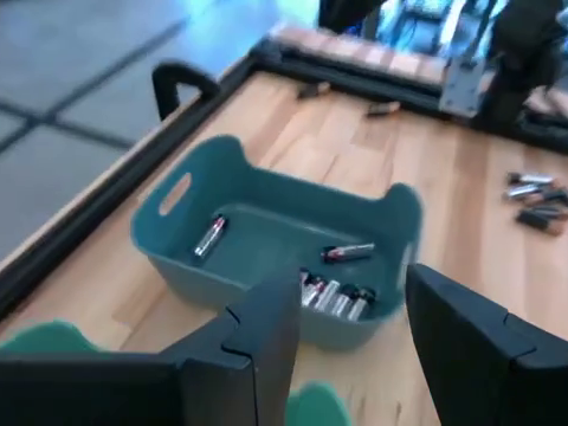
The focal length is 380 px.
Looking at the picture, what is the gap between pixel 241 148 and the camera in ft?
1.187

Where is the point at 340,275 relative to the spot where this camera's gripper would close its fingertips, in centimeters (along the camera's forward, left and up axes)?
(23.7, -3.1, -3.6)

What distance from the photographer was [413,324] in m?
0.095

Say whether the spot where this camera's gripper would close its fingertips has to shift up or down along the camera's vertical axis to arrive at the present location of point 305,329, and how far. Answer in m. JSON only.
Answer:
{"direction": "down", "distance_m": 0.064}

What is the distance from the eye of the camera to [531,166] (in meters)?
0.462

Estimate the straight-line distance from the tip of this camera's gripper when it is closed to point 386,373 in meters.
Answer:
0.218

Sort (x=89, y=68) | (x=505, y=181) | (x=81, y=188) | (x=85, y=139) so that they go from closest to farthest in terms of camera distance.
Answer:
(x=505, y=181)
(x=81, y=188)
(x=85, y=139)
(x=89, y=68)

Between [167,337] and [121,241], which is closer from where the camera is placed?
[167,337]

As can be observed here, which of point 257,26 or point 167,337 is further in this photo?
point 257,26

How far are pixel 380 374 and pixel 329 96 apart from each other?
1.303 feet

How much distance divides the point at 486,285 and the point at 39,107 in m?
2.179

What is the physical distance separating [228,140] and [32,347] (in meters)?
0.211

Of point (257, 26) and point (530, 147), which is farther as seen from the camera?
point (257, 26)

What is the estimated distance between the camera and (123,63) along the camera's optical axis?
226.7cm

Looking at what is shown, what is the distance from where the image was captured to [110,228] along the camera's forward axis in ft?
1.248

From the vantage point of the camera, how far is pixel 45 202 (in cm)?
152.4

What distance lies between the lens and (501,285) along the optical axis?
0.343 metres

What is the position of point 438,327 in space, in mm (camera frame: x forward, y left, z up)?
(80, -34, -25)

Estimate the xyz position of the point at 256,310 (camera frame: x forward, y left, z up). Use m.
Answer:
(0.076, 0.005, -0.019)

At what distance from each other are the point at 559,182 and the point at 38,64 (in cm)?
255.6

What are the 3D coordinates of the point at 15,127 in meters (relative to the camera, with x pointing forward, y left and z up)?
(1.836, 1.196, 0.385)

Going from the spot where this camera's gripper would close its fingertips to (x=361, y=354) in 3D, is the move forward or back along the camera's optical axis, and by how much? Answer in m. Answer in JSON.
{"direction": "forward", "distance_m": 0.192}

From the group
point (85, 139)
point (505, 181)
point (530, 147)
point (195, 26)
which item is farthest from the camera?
point (195, 26)

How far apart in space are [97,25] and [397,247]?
112.67 inches

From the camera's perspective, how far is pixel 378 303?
319 mm

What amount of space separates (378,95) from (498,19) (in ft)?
0.569

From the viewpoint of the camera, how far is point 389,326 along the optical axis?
1.037 feet
